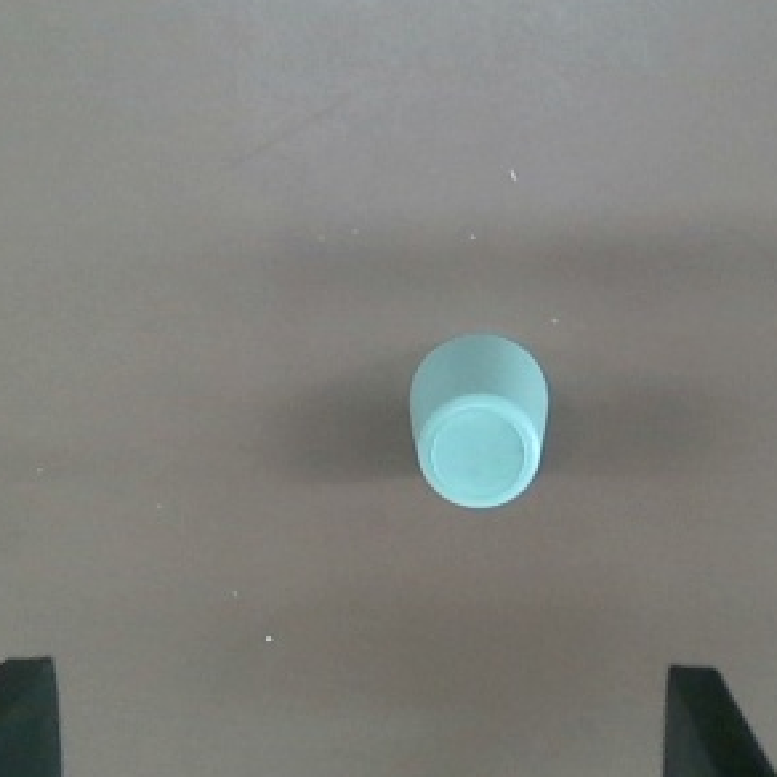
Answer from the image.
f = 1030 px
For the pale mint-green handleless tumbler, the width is 6.3 cm.
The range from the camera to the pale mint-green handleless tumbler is 48.0 cm.
